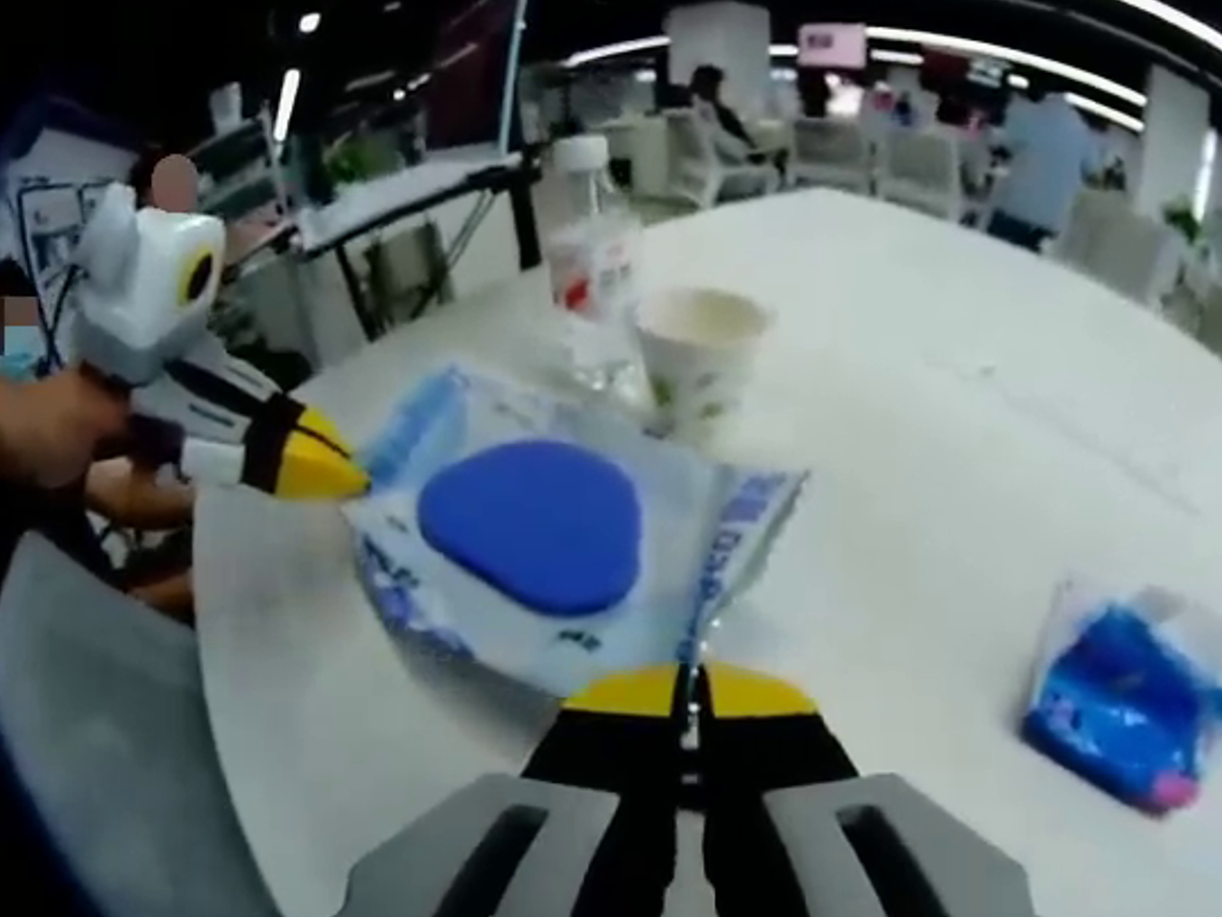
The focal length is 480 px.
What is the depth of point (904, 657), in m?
0.186
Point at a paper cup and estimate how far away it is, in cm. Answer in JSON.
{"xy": [713, 320], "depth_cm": 27.8}
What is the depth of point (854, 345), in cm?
38.6
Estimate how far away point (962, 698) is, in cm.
16.6
